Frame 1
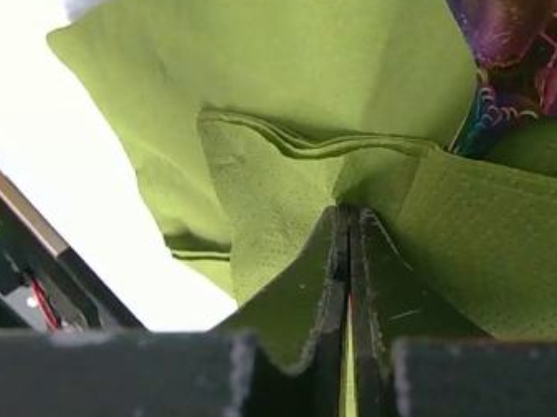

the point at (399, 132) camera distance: 13 centimeters
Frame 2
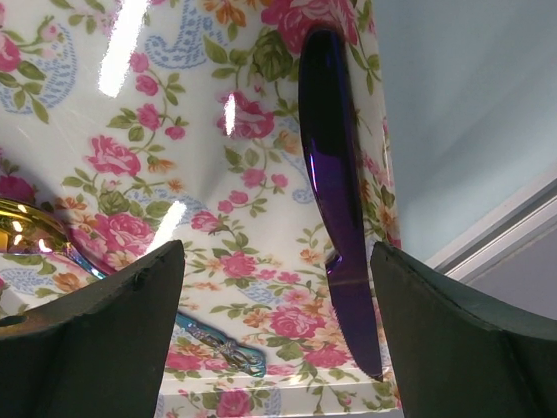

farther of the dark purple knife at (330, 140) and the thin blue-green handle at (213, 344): the thin blue-green handle
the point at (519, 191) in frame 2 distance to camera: 16 centimeters
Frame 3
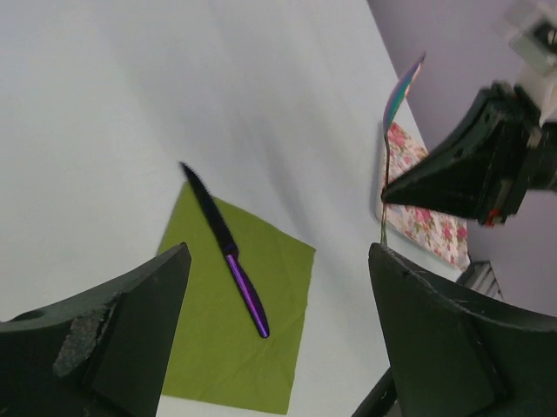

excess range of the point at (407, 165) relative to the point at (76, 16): 33 centimeters
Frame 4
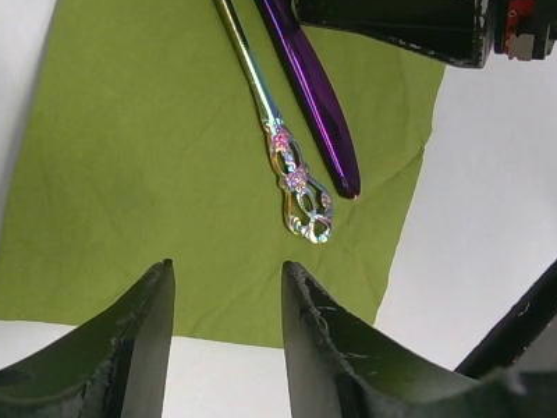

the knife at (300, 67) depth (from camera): 23 centimeters
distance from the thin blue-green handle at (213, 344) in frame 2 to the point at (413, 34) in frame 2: 19 centimeters
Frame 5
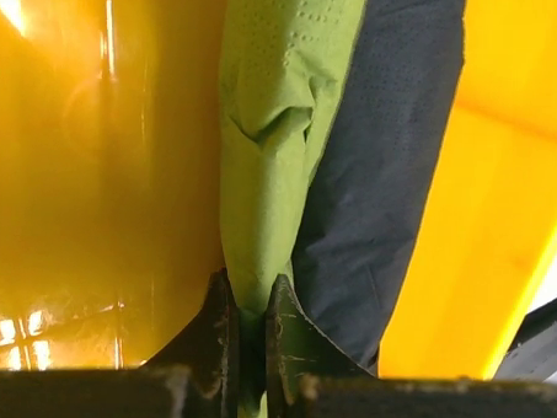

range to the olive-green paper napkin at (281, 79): 10 centimeters
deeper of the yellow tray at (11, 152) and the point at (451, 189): the point at (451, 189)
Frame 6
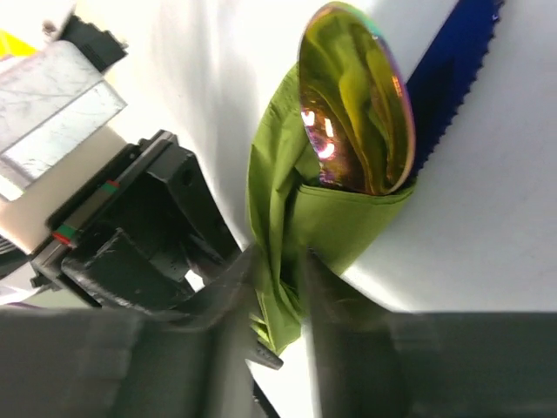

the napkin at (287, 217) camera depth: 13 centimeters
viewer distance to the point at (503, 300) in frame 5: 16 centimeters
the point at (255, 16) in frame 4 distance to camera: 22 centimeters
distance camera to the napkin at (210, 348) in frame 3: 34 centimeters
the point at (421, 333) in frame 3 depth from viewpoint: 9 centimeters
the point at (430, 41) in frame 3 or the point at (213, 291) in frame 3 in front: the point at (213, 291) in frame 3
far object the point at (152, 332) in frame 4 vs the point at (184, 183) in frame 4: the point at (184, 183) in frame 4
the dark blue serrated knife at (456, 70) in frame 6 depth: 8 centimeters
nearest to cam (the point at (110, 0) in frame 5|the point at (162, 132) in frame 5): the point at (110, 0) in frame 5
